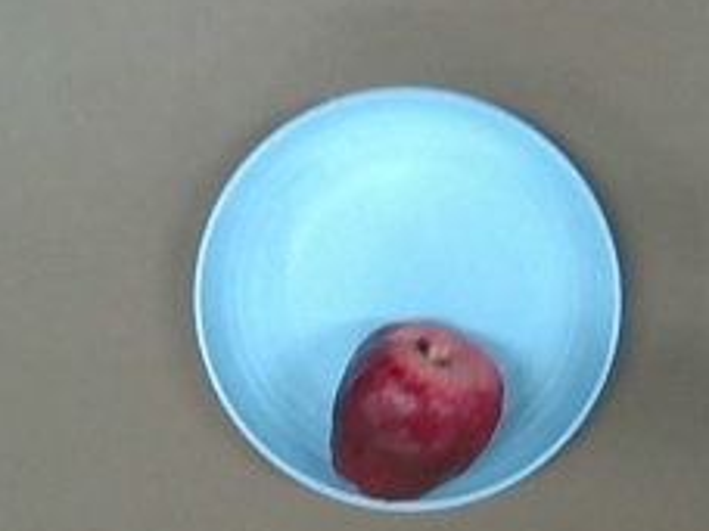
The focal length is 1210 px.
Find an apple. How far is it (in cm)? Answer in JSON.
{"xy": [421, 389], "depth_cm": 53.3}
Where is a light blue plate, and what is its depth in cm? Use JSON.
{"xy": [408, 203], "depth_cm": 57.8}
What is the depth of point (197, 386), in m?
0.598
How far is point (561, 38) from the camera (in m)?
0.575
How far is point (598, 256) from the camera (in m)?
0.566
